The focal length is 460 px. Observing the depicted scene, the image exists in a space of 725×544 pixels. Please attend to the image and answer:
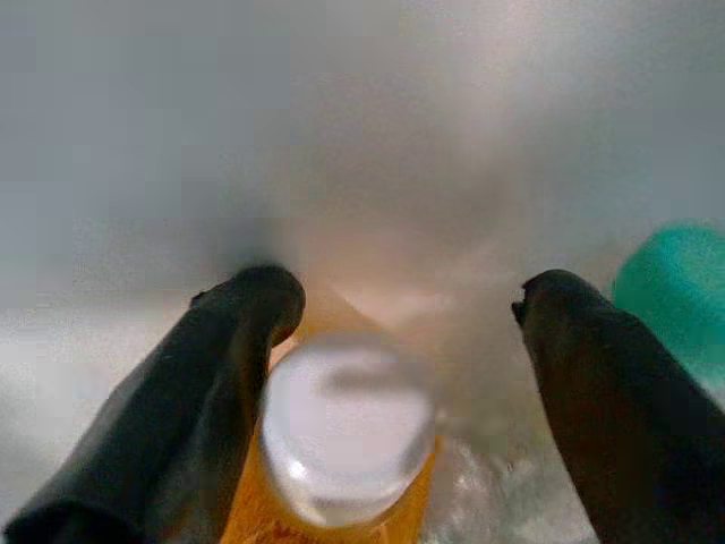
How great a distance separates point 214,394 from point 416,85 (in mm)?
58

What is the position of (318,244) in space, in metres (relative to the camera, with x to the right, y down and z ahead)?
(-0.009, -0.005, 0.095)

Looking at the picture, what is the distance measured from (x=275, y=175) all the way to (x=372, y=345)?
36mm

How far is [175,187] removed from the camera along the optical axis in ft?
0.274

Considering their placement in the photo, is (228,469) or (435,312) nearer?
(228,469)

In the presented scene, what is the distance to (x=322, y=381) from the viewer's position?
0.080m

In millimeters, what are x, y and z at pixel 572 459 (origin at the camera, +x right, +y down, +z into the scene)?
(34, 30, 72)

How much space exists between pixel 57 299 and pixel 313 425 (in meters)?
0.060

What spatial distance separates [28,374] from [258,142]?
79mm

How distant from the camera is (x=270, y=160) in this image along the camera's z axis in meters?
0.083

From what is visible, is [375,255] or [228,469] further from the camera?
[375,255]

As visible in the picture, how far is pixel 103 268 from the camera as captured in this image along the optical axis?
0.297 feet

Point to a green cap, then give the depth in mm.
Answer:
(674, 283), 89 mm

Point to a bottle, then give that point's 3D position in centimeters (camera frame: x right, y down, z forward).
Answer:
[346,442], at (-0.2, 2.9, 7.5)

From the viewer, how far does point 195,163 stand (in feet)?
0.268

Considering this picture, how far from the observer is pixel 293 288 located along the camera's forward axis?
9.4cm

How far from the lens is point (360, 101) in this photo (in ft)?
0.257

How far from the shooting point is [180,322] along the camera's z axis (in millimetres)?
70
